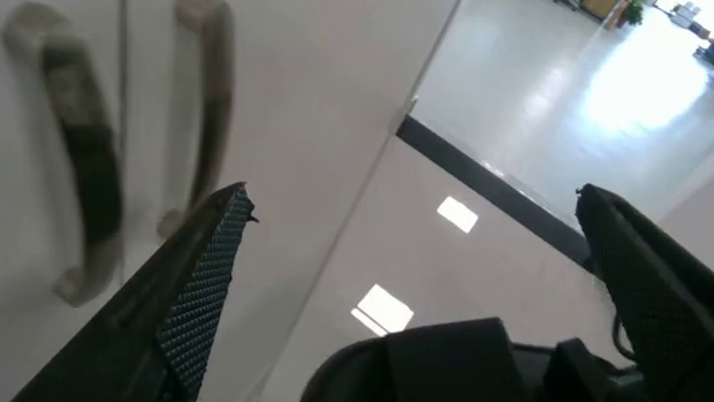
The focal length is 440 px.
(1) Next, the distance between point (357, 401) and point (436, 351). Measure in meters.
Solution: 0.053 meters.
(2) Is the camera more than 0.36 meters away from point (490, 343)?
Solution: No.
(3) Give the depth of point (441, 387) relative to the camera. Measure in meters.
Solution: 0.233 meters.
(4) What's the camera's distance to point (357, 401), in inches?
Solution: 9.5 inches.
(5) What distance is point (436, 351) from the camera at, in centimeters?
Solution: 24.7 centimeters.
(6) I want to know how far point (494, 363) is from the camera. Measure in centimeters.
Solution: 23.9 centimeters.
